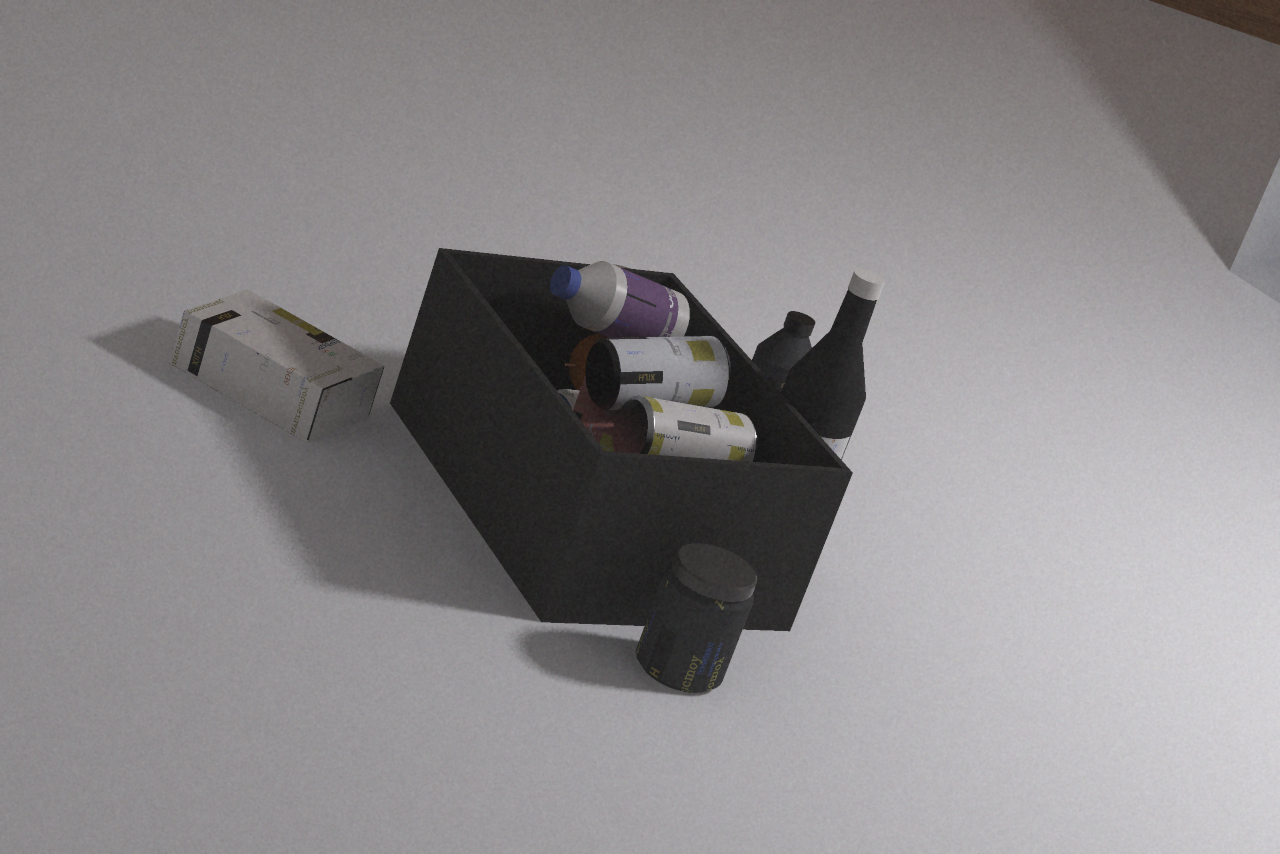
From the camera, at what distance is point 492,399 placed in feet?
8.64

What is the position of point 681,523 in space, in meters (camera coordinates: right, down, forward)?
(0.036, 0.084, 2.537)

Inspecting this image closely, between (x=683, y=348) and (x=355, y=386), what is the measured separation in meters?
0.31

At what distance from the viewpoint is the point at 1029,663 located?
275.8 centimetres

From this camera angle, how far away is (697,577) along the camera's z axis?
8.056 ft

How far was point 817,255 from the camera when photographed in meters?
3.56

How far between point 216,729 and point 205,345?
0.59m

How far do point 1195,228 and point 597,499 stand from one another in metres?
1.89

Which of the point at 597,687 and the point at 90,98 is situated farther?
the point at 90,98

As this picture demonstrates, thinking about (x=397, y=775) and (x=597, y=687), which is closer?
(x=397, y=775)

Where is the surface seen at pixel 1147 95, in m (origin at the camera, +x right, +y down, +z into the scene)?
(0.819, -0.535, 4.696)

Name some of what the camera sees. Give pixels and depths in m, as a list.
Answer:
- jar (697,618): 2.463 m
- bottle (620,302): 2.745 m

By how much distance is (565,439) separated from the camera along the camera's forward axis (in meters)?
2.51

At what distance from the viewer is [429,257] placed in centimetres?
316.6

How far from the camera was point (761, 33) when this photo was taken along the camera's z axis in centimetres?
431.6

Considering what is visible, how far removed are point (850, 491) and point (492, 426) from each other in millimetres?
494

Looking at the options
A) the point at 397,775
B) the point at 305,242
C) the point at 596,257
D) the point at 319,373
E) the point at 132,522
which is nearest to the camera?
the point at 397,775

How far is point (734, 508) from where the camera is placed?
8.380ft
